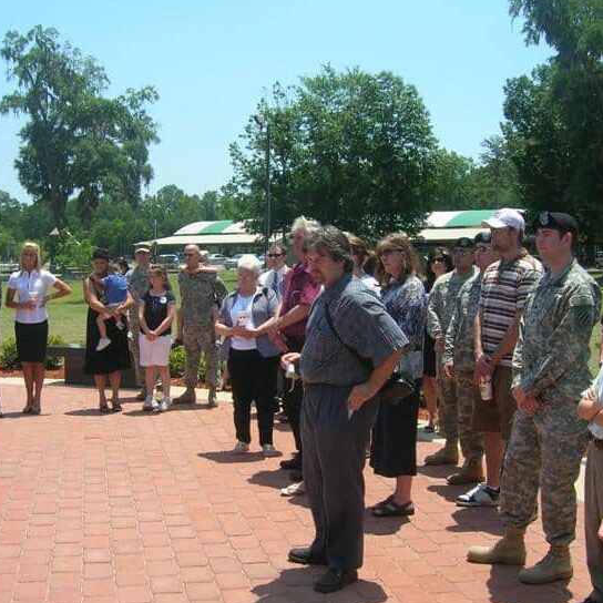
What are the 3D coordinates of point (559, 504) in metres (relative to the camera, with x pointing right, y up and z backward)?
(1.32, -1.04, -4.30)

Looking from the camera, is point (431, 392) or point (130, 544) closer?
point (130, 544)

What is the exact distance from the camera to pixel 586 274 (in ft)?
14.5

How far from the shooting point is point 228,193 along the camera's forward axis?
53569 mm

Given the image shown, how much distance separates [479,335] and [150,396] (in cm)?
500

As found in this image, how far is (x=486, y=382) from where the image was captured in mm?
5517

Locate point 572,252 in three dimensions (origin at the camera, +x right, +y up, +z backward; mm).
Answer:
(1465, 267, -4551)

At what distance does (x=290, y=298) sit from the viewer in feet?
21.7

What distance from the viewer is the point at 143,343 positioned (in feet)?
31.5

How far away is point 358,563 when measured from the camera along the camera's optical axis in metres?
4.45

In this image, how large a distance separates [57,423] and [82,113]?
5053 centimetres

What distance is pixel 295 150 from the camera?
51274 millimetres

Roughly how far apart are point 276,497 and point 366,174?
153 feet

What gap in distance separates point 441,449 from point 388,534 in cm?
201

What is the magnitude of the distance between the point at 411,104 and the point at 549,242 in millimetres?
49830

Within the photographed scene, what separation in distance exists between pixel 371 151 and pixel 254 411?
43.9 meters

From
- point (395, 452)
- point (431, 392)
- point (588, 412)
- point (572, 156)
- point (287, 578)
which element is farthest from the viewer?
point (572, 156)

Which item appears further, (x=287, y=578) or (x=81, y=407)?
(x=81, y=407)

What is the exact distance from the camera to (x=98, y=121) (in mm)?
56996

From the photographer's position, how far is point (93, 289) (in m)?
9.81

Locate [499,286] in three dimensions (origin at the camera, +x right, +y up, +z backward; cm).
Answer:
(129, 10, -548)

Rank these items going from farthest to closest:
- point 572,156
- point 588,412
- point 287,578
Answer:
1. point 572,156
2. point 287,578
3. point 588,412
